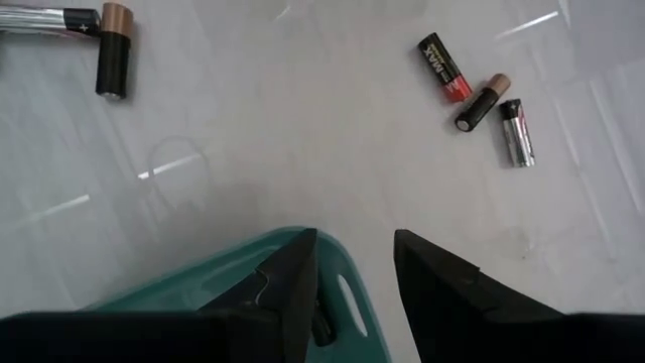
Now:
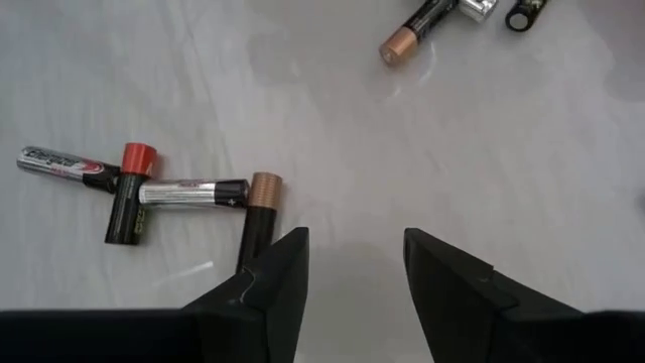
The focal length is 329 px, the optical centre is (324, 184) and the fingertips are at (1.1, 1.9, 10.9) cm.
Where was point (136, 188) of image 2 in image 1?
out of view
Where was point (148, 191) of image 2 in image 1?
out of view
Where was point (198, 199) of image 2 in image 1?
[47, 24]
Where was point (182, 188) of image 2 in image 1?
[27, 11]
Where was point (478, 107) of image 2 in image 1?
out of view
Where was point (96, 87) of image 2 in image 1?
out of view
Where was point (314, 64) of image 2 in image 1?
out of view
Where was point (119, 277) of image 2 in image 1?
out of view
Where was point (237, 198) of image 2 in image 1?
[89, 25]
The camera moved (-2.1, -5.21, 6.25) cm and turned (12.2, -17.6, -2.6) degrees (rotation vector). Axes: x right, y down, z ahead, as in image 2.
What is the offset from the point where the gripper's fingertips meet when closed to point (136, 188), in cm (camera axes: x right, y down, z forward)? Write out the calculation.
In image 1: out of view, so can't triangulate
Depth by eye ≈ 15.0 cm
Right of the camera = (x - centre x) · depth / focal length = (136 - 324) · 15.0 / 329 = -8.6 cm
Down from the camera = (y - centre y) · depth / focal length = (188 - 184) · 15.0 / 329 = 0.2 cm
From the fingertips = (right, down, depth) - fingertips = (-8.6, 0.2, 15.0) - (1.1, 1.9, 10.9) = (-9.7, -1.7, 4.1) cm
Is that point where the fingertips would close? no
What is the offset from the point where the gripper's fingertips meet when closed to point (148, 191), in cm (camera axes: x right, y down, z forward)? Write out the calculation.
In image 1: out of view, so can't triangulate
Depth by eye ≈ 14.8 cm
Right of the camera = (x - centre x) · depth / focal length = (148 - 324) · 14.8 / 329 = -7.9 cm
Down from the camera = (y - centre y) · depth / focal length = (191 - 184) · 14.8 / 329 = 0.3 cm
From the fingertips = (right, down, depth) - fingertips = (-7.9, 0.3, 14.8) - (1.1, 1.9, 10.9) = (-9.0, -1.6, 3.9) cm
Is that point where the fingertips would close? no
